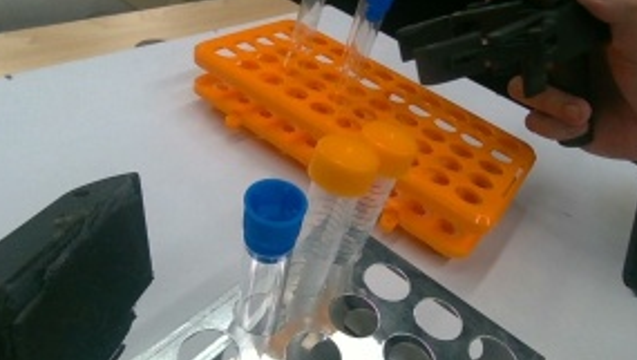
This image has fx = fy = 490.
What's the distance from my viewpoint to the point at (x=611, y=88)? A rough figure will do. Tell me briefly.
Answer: Around 0.33 metres.
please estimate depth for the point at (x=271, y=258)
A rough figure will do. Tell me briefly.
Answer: Estimated at 0.13 metres.
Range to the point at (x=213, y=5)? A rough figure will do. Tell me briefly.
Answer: Close to 0.59 metres.
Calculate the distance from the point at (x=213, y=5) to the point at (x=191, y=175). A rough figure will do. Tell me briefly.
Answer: Around 0.35 metres, point to point.
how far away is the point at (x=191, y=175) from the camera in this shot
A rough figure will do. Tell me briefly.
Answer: The camera is 0.32 metres from the point at (x=191, y=175).
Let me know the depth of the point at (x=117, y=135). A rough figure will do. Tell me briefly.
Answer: Depth: 0.34 metres.
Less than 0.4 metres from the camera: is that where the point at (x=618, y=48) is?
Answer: yes
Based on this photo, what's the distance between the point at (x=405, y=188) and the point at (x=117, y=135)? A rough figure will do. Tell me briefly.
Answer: It comes to 0.20 metres.
